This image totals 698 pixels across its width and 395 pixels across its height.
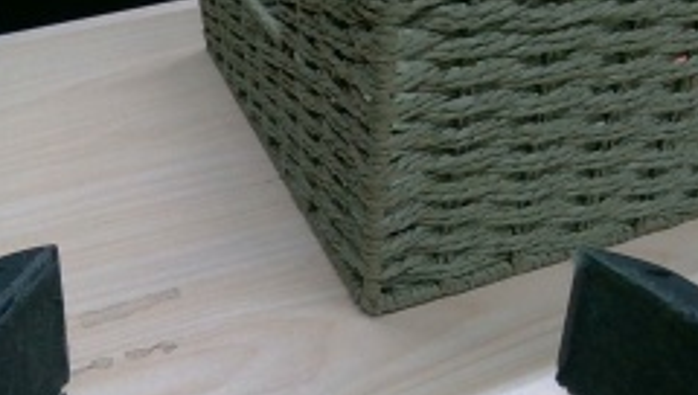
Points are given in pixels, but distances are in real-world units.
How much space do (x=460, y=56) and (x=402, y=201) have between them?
4.8 cm

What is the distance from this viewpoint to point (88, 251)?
261 millimetres

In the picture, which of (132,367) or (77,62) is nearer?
(132,367)

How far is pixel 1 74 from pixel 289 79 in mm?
251

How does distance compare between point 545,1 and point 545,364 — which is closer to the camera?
point 545,1

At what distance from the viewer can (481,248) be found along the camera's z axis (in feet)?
0.770

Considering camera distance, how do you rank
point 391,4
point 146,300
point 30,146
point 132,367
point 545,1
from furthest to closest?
point 30,146 → point 146,300 → point 132,367 → point 545,1 → point 391,4

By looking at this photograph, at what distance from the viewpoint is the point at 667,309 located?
0.272 feet

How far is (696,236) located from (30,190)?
29.6cm

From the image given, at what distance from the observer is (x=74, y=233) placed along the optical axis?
0.885ft

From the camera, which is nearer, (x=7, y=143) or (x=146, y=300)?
(x=146, y=300)

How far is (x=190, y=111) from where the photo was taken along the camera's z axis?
35.3cm

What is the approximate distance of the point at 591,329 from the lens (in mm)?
96

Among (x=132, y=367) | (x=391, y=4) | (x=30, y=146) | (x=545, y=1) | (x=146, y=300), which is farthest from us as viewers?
(x=30, y=146)

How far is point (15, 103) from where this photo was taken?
0.364m

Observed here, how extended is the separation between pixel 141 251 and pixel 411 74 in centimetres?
14.3

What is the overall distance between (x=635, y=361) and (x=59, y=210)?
0.861ft

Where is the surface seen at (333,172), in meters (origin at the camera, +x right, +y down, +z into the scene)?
(-0.006, -0.009, 0.230)

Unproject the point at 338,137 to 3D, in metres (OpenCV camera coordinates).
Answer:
(-0.004, -0.020, 0.219)

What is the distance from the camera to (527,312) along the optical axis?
0.779 feet

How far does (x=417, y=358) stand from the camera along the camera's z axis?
220mm

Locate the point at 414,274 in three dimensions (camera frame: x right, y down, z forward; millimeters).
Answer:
(23, 28, 228)

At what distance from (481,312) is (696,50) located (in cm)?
11.1
